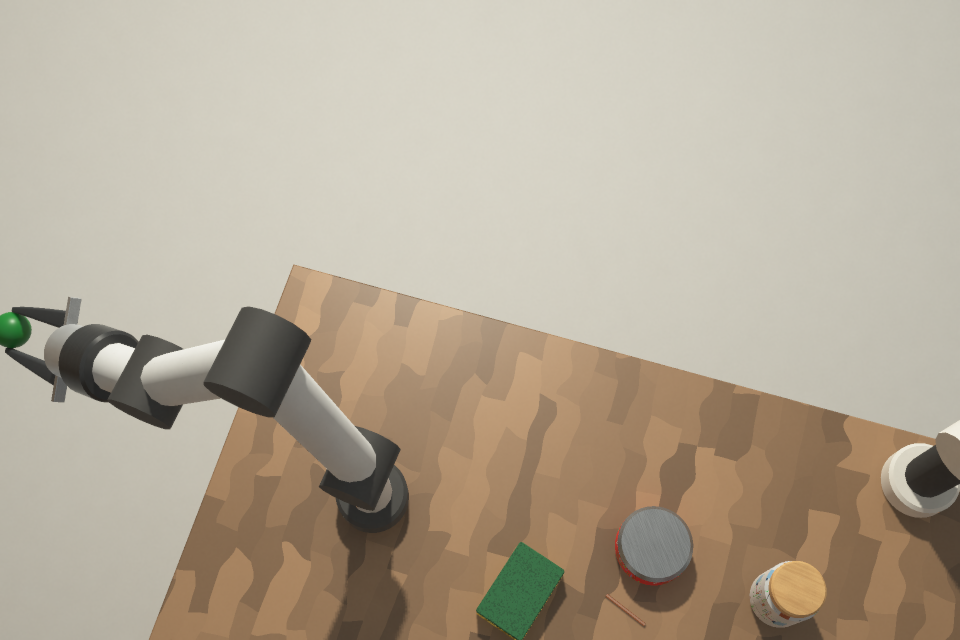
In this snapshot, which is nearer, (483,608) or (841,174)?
(483,608)

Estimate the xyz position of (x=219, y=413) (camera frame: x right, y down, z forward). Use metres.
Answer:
(-0.523, 0.188, 2.192)

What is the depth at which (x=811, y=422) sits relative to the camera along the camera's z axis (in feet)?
4.288

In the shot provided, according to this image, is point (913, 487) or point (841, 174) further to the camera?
point (841, 174)

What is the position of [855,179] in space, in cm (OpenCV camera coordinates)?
(81.7, -30.6, 237.5)

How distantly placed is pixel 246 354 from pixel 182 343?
1.460 meters

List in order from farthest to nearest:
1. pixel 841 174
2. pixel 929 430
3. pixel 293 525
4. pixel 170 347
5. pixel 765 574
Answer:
1. pixel 841 174
2. pixel 929 430
3. pixel 293 525
4. pixel 765 574
5. pixel 170 347

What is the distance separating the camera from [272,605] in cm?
123.3

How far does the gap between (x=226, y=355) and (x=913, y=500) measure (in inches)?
31.83

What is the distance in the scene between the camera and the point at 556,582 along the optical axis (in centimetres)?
121.5

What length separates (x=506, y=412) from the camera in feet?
4.307

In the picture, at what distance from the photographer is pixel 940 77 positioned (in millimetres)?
2467

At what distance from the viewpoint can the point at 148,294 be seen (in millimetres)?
2284

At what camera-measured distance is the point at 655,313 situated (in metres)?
2.265

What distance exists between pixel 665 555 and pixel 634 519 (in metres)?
0.052

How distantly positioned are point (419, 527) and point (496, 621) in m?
0.142

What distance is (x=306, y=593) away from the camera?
123.8 centimetres
